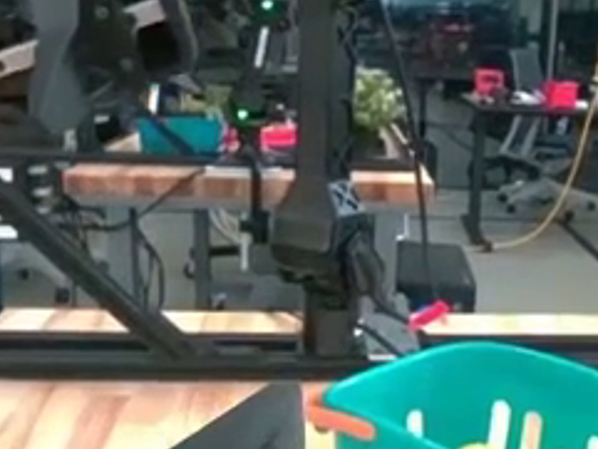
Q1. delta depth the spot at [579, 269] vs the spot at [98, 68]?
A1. approx. 11.6 feet

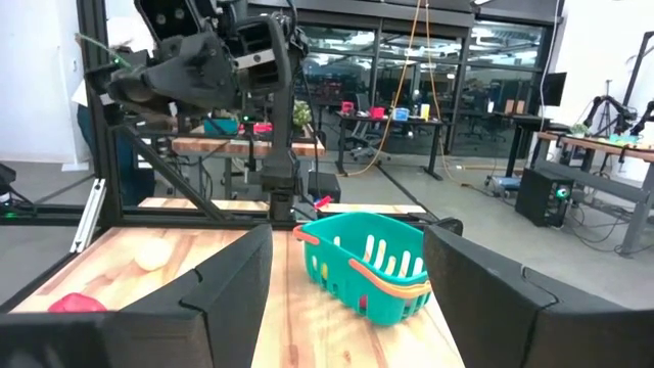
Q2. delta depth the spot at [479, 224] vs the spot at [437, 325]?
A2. approx. 8.9 feet

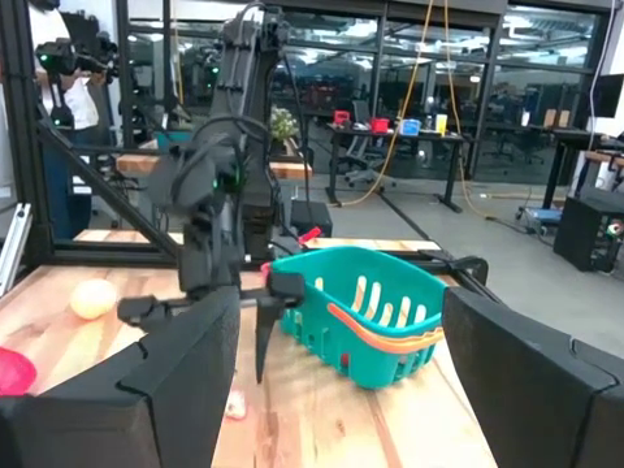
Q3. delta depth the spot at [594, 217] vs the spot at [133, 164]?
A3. approx. 5.0 feet

